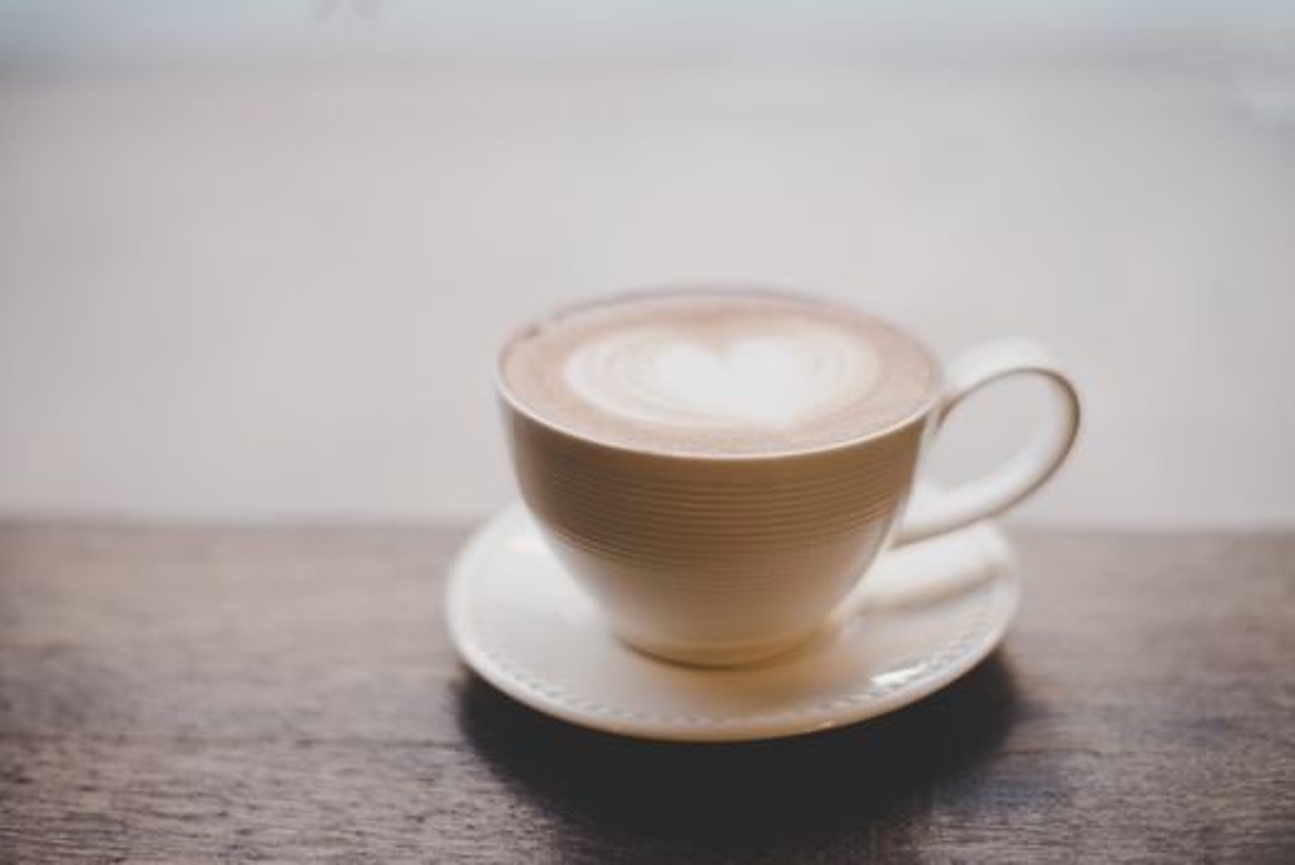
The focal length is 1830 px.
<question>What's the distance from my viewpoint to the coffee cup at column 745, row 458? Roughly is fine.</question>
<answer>approx. 371 mm</answer>
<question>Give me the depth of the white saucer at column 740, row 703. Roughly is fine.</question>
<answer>approx. 399 mm</answer>
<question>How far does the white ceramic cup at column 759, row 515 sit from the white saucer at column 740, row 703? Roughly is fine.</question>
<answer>approx. 48 mm</answer>
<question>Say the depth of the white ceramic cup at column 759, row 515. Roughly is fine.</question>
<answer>approx. 377 mm</answer>
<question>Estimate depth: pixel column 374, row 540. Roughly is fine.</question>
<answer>approx. 487 mm</answer>
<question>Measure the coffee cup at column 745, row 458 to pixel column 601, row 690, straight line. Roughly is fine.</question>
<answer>approx. 67 mm</answer>
